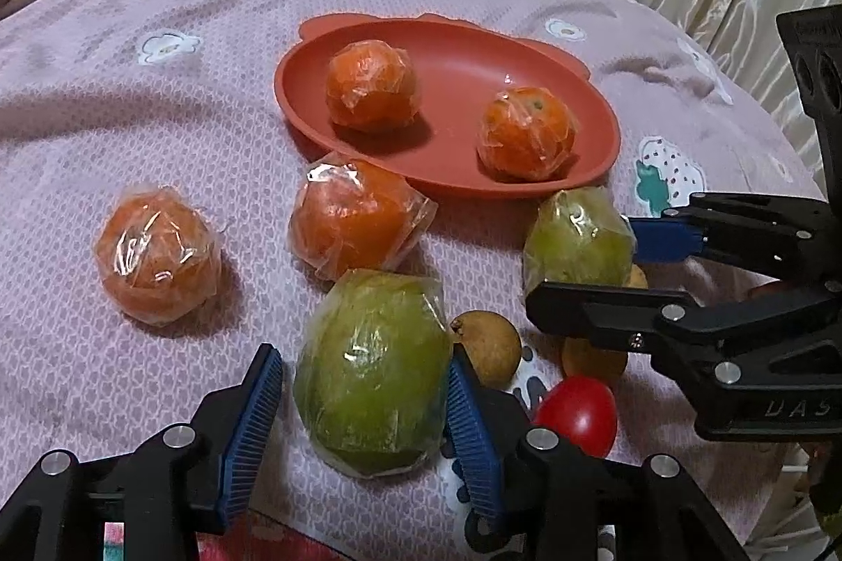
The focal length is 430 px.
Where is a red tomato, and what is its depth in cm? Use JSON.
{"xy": [581, 411], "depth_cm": 11.1}
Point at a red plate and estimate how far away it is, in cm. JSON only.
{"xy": [464, 62], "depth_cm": 21.2}
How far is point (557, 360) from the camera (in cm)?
14.0
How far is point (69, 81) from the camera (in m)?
0.152
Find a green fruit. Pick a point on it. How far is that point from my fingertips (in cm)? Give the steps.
Where the fingertips would meet: pixel (357, 366), depth ≈ 13.1 cm
Green fruit: pixel (372, 367), depth ≈ 9.5 cm
Ahead = object depth - fingertip depth = 9.5 - 13.1 = -3.6 cm
Right of the fingertips ≈ 0.4 cm
Down from the fingertips ≈ -0.9 cm
Straight-line distance = sqrt(ahead^2 + right^2 + down^2) = sqrt((-3.6)^2 + 0.4^2 + (-0.9)^2) = 3.7 cm
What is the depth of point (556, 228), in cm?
13.2
